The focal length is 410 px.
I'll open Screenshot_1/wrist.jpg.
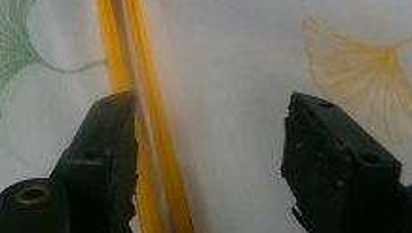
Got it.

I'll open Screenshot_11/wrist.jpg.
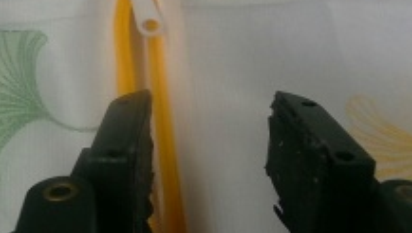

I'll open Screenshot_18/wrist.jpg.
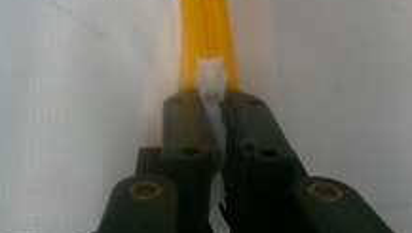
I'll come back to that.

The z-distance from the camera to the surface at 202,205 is 7.9 centimetres.
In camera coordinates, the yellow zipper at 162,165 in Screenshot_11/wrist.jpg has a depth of 12.9 centimetres.
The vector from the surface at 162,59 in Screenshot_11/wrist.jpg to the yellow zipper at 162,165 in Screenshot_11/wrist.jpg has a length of 4.0 centimetres.
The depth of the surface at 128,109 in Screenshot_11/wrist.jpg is 9.3 centimetres.
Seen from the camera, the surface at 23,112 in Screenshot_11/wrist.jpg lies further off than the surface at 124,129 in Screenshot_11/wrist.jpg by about 5.2 centimetres.
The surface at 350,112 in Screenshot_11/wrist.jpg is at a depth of 15.0 centimetres.
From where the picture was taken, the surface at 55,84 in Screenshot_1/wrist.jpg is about 15.0 centimetres away.
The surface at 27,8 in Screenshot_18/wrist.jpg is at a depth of 11.1 centimetres.
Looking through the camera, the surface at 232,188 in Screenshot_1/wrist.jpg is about 14.6 centimetres away.
